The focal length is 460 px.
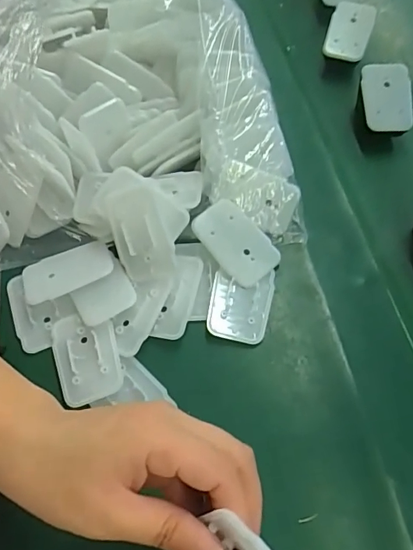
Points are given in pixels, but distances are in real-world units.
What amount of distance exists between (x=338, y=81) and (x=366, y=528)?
40.8 centimetres

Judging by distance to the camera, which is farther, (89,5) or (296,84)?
(296,84)

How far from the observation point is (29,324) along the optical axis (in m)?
0.338

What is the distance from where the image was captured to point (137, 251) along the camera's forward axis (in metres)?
0.337

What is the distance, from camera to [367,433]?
0.965ft

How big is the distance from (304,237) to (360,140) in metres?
0.122

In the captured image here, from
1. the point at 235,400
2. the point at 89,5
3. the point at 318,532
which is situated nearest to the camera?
the point at 318,532

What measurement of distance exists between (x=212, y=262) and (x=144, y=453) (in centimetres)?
18.7

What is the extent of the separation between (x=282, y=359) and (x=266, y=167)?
150 mm

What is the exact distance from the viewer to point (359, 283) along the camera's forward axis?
351 mm

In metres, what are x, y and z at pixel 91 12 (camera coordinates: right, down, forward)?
(-0.099, -0.227, 0.401)

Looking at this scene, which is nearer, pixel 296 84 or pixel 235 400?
pixel 235 400

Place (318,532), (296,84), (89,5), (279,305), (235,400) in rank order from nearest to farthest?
(318,532) → (235,400) → (279,305) → (89,5) → (296,84)

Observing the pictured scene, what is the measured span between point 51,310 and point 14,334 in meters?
0.032

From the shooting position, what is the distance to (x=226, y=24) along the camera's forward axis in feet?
1.245

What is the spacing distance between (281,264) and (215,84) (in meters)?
0.151

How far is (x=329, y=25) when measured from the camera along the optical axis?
1.520ft

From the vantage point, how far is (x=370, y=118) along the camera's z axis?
41.4cm

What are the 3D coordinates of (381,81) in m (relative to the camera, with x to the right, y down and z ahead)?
(0.155, -0.171, 0.413)

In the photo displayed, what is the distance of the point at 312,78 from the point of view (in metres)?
0.490

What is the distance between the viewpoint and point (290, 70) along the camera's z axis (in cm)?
49.7

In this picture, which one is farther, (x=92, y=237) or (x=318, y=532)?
(x=92, y=237)

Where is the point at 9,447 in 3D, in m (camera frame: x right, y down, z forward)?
(-0.088, 0.077, 0.201)
